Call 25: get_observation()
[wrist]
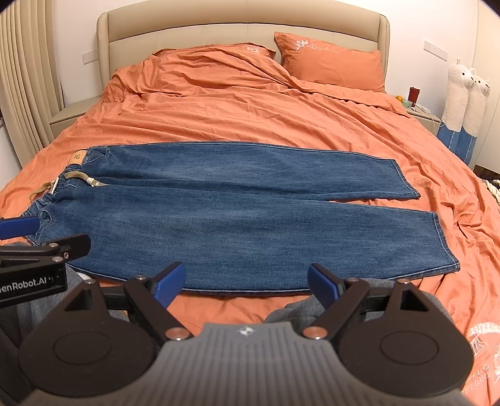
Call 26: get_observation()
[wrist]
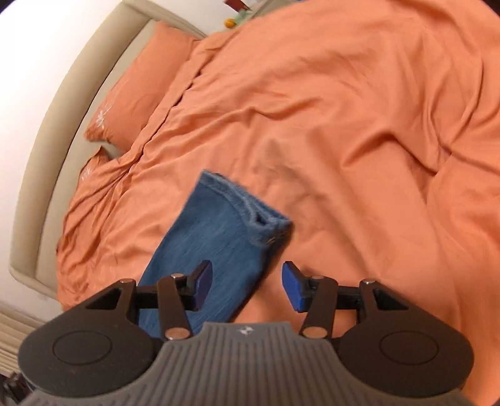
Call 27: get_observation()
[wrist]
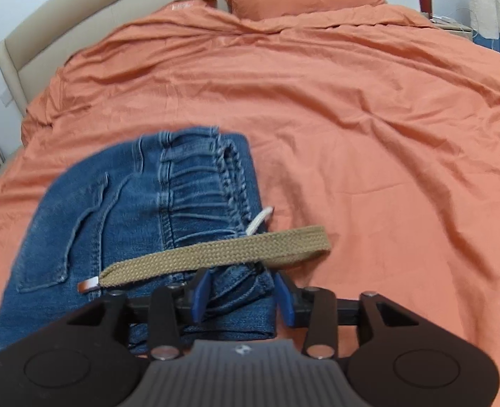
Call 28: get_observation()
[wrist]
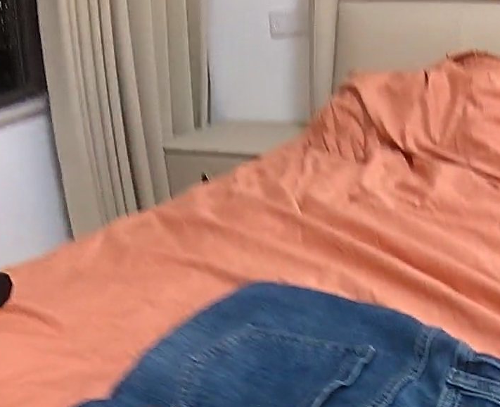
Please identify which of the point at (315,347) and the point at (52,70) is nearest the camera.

point at (315,347)

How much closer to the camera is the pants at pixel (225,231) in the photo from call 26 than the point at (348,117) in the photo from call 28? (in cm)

88.3

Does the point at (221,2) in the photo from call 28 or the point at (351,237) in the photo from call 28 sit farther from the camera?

point at (221,2) in the photo from call 28

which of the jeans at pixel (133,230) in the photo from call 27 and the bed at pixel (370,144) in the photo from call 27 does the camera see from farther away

bed

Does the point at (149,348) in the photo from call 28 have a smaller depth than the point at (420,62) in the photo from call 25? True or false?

true

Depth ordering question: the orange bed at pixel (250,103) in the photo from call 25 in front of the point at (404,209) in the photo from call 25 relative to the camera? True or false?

false

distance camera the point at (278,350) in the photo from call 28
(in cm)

42.4

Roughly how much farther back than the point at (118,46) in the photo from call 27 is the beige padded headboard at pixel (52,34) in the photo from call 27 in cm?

10.5

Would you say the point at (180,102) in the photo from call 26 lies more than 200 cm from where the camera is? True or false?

false

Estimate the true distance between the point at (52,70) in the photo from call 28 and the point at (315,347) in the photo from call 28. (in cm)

119.8

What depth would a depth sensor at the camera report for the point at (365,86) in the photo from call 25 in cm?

105.0

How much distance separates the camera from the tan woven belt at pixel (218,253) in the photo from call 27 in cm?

13.8

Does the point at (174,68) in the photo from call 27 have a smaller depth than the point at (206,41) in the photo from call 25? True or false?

true

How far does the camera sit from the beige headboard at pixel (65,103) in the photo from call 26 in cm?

84.1

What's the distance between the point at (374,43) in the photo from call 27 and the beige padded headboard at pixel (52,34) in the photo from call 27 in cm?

133.0

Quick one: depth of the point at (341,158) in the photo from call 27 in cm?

23.7

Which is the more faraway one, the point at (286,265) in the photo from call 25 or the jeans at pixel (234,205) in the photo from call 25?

jeans at pixel (234,205) in the photo from call 25

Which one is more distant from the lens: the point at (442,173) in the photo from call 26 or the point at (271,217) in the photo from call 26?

point at (271,217) in the photo from call 26

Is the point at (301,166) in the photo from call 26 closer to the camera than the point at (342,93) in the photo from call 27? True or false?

true

